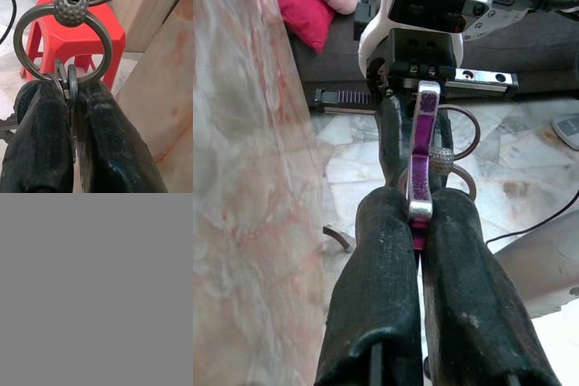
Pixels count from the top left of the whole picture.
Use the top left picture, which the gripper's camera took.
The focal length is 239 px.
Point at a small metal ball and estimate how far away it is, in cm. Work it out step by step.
Pixel: (71, 6)
Edge pixels: (54, 2), (87, 9)
Span in the image = √((87 − 54)² + (9 − 2)²) = 34 px
True span ≈ 1.0 cm
Depth = focal length × true span ÷ span in the image = 239 × 1.0 ÷ 34 = 7.0 cm
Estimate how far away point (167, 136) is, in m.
0.266
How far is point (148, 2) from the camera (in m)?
1.118
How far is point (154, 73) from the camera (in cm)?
29.9
